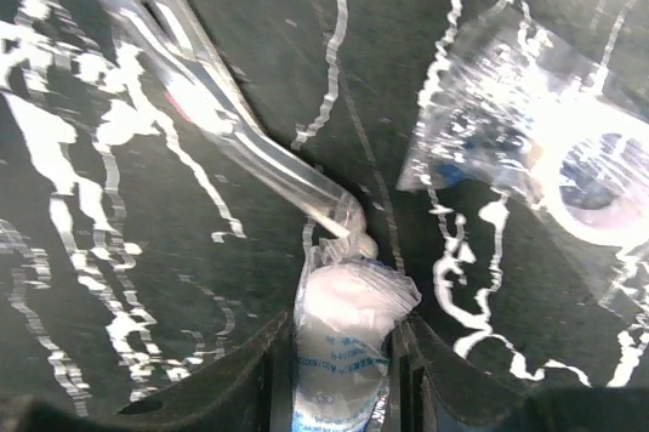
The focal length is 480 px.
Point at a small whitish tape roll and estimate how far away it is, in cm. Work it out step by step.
Pixel: (586, 137)
Edge pixels: (569, 232), (631, 116)
Apparent size = sqrt((631 - 569)^2 + (232 - 116)^2) = 132 px
Actual size: about 2.8 cm
Distance = focal length * actual size / apparent size = 480 * 2.8 / 132 = 10.2 cm
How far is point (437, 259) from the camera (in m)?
0.145
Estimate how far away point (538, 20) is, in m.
0.108
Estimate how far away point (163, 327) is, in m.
0.183
